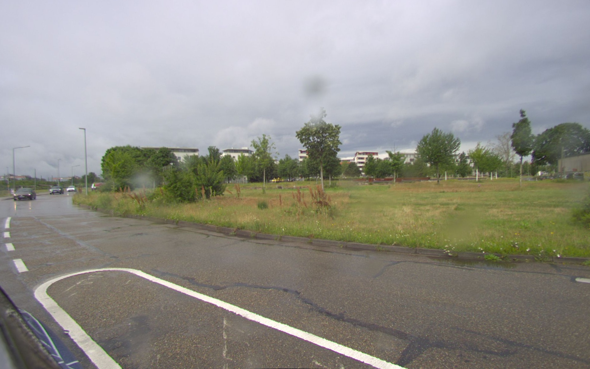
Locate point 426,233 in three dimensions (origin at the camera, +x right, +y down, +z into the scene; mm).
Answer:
(3503, 1239, 7867)

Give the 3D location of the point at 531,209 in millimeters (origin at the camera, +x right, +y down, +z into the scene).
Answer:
(8878, 938, 11298)

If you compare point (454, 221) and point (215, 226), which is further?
point (215, 226)

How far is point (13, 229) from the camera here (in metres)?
11.1

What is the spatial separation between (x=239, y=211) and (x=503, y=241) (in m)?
9.93

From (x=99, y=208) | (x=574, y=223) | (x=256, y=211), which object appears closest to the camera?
(x=574, y=223)

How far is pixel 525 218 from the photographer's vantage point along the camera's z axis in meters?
9.27

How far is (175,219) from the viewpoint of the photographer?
12.9 metres

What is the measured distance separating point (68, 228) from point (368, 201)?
14301mm

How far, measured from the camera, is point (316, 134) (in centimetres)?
1831

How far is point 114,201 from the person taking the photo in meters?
20.2

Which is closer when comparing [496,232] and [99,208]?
[496,232]

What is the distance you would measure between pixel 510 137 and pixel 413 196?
1320 centimetres

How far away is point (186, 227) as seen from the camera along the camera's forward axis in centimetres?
1197

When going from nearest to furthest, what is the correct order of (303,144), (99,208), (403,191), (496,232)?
(496,232), (303,144), (99,208), (403,191)

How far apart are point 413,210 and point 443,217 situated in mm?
1982

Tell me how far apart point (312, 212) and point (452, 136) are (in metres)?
34.4

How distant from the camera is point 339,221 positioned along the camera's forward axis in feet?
32.7

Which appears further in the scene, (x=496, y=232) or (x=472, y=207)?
(x=472, y=207)

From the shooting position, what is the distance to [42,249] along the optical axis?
756 centimetres

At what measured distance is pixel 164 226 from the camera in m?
12.1

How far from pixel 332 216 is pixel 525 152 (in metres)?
23.9

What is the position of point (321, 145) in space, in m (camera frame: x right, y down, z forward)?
(1.95, -2.28, 19.11)
